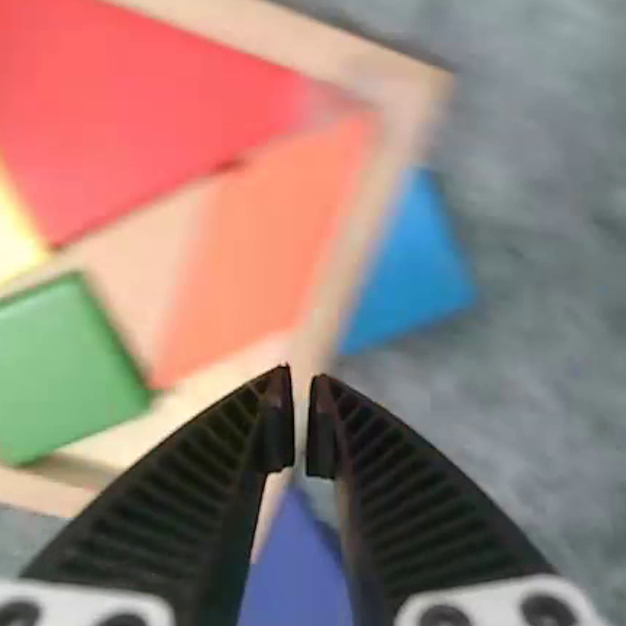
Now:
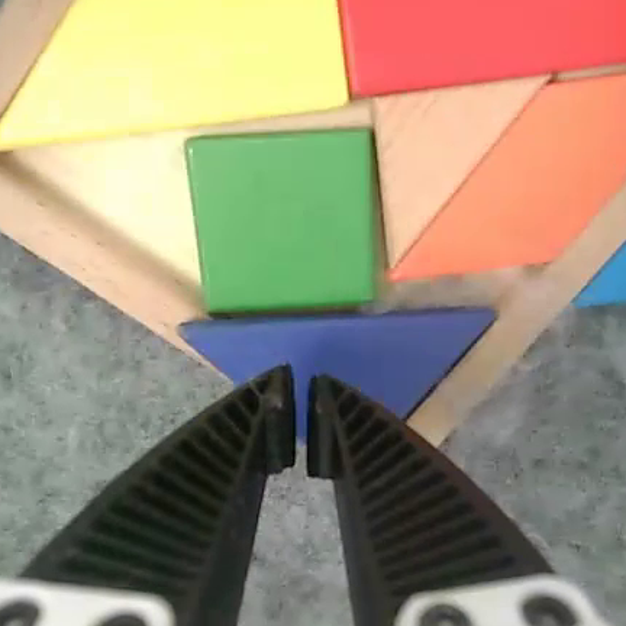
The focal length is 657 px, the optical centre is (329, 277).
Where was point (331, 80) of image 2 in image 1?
[22, 241]
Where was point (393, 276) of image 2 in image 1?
[157, 383]
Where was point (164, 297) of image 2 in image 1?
out of view
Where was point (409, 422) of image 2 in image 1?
hidden
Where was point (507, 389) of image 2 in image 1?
hidden
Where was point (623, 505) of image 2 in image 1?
hidden
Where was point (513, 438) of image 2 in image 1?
hidden
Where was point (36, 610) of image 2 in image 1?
on the gripper
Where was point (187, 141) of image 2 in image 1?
out of view
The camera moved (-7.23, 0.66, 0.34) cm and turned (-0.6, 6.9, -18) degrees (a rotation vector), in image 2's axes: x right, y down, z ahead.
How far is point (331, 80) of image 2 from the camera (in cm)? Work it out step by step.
Same point in image 1: (22, 241)
Lens distortion: small
With the camera's turn undone = (22, 241) rotated by (0.6, -6.9, 18) degrees = (-50, 119)
Disparity in x = -50 − 331 = -381 px
Pixels from centre = -50 − 329 = -379 px
Depth = (focal length × move right − pixels from centre × move ahead) / disparity = (657 × (-7.23) − (-379) × 0.34) / (-381) = (-4750.11 − (-128.86)) / (-381) = -4621.25 / (-381) = 12.1 cm
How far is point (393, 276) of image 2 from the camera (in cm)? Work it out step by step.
Same point in image 1: (157, 383)
Lens distortion: small
With the camera's turn undone = (157, 383) rotated by (0.6, -6.9, 18) degrees = (46, 307)
Disparity in x = 46 − 393 = -347 px
Pixels from centre = 46 − 329 = -283 px
Depth = (focal length × move right − pixels from centre × move ahead) / disparity = (657 × (-7.23) − (-283) × 0.34) / (-347) = (-4750.11 − (-96.22)) / (-347) = -4653.89 / (-347) = 13.4 cm
